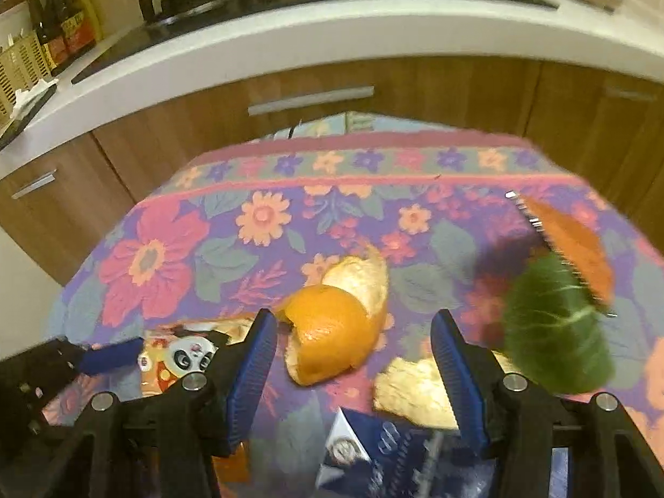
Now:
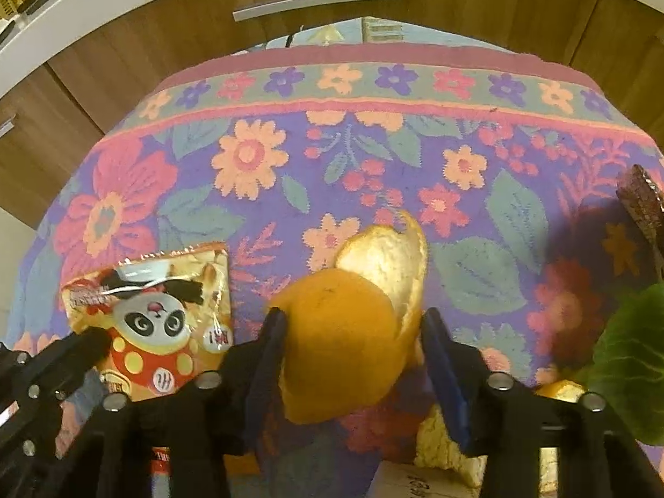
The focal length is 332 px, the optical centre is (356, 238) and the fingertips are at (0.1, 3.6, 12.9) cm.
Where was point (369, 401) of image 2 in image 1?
[344, 371]
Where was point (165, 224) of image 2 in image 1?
[201, 262]
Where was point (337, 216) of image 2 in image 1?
[324, 255]
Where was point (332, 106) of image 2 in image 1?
[322, 182]
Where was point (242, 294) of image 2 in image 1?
[258, 306]
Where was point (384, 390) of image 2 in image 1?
[356, 363]
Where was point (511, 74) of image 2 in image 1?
[456, 148]
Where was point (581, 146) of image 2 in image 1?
[509, 194]
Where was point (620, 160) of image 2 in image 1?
[545, 200]
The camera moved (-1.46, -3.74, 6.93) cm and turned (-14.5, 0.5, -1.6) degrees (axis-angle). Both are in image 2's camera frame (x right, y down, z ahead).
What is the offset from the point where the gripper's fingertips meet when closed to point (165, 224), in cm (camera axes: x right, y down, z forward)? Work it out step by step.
In image 1: (201, 262)
Lens distortion: too large to triangulate
Depth by eye ≈ 17.0 cm
Right of the camera ≈ -11.1 cm
Down from the camera ≈ -0.8 cm
Offset = (right, down, depth) − fingertips = (-11.1, -0.8, 17.0) − (0.1, 3.6, 12.9) = (-11.2, -4.4, 4.1) cm
Between the fingers? no
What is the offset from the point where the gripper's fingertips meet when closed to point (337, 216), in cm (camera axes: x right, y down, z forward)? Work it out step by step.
In image 1: (324, 255)
Lens distortion: small
Without the rotation = (324, 255) rotated by (14.5, -0.5, 1.6) degrees = (321, 169)
Disparity in y = 169 − 216 = -47 px
Pixels from centre = 169 − 238 = -69 px
Depth = (focal length × move down − pixels from centre × move ahead) ÷ disparity = (332 × (-3.74) − (-69) × 6.93) ÷ (-47) = (-1241.68 − (-478.17)) ÷ (-47) = -763.51 ÷ (-47) = 16.2 cm
Right of the camera = (x − centre x) × depth ÷ focal length = (337 − 356) × 16.2 ÷ 332 = -0.9 cm
Down from the camera = (y − centre y) × depth ÷ focal length = (216 − 238) × 16.2 ÷ 332 = -1.1 cm
Offset = (right, down, depth) − fingertips = (-0.9, -1.1, 16.2) − (0.1, 3.6, 12.9) = (-1.0, -4.7, 3.3) cm
Between the fingers? no
